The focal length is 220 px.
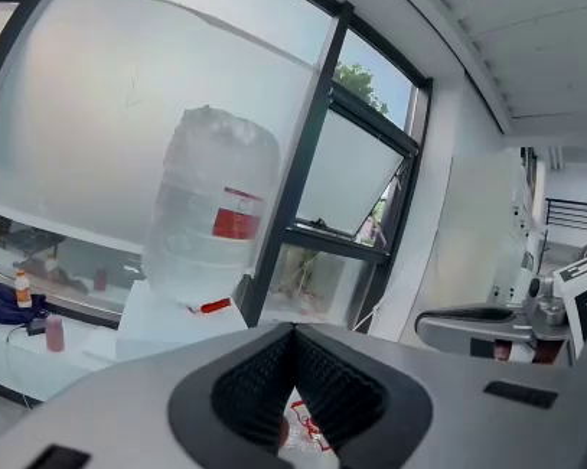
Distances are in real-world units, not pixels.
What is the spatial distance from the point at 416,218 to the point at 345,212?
525mm

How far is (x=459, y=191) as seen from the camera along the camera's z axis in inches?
45.55

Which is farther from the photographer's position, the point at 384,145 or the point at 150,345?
the point at 384,145

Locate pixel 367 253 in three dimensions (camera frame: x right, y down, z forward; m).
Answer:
(0.489, 0.130, 1.408)

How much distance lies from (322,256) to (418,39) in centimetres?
172.6

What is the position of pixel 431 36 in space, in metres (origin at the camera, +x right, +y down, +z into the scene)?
(0.979, -1.379, 1.011)

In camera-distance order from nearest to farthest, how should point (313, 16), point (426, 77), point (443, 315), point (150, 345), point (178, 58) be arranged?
point (443, 315) → point (150, 345) → point (178, 58) → point (313, 16) → point (426, 77)

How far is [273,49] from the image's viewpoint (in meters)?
0.934

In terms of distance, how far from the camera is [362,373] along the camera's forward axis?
0.066 meters

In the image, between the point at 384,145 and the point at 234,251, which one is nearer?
the point at 234,251

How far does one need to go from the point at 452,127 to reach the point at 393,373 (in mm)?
1799

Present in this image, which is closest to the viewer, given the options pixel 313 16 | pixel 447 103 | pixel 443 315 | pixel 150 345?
pixel 443 315

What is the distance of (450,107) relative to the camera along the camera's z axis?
1255mm

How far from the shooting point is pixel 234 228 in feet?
1.435

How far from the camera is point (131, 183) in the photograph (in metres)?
0.821

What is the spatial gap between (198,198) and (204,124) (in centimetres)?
14.9

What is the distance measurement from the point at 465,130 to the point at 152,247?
1.961 metres

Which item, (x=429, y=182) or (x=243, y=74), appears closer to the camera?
(x=243, y=74)

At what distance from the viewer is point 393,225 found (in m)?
1.508

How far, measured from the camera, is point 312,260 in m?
1.368

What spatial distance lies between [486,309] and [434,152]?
1588 millimetres

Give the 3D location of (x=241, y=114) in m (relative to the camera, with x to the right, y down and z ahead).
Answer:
(-0.257, -0.580, 0.953)

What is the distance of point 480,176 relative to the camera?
103.9cm
